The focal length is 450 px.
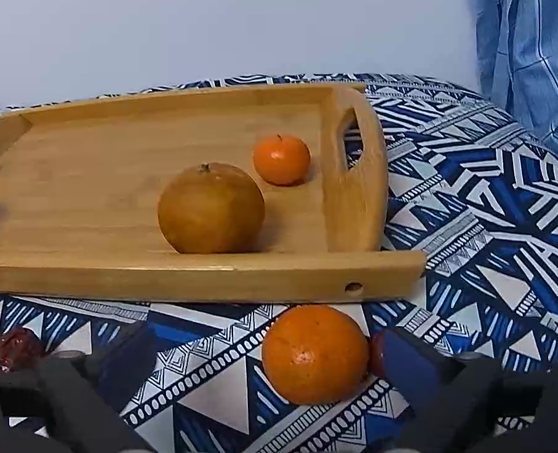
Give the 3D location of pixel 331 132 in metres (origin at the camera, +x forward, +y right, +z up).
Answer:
(0.331, 0.039, 0.069)

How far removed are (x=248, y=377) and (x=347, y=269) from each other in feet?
0.20

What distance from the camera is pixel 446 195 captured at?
11.50 inches

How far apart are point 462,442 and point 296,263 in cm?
13.4

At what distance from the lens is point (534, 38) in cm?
44.9

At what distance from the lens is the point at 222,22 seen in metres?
0.56

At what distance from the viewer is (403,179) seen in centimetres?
30.8

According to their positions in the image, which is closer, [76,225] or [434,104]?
[76,225]

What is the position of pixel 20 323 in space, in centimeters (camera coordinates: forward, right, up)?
(21.0, -13.5, -5.1)

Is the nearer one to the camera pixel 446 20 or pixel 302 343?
pixel 302 343

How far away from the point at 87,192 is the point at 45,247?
6.0 centimetres

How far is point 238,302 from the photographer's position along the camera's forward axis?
213 millimetres

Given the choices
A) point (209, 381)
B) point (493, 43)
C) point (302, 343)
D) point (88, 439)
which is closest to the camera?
point (88, 439)

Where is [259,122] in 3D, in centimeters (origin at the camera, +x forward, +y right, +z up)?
(37.5, -1.6, 8.6)

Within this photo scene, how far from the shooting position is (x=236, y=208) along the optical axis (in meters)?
0.21

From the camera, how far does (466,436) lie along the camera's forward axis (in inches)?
2.67

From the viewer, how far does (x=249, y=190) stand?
214 millimetres

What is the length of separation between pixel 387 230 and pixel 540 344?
11.0cm

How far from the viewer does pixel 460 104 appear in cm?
45.9

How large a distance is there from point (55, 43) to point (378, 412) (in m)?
0.62

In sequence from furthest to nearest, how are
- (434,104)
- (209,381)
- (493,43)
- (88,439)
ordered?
1. (493,43)
2. (434,104)
3. (209,381)
4. (88,439)

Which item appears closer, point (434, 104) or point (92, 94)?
point (434, 104)

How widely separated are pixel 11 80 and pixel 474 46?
26.88 inches
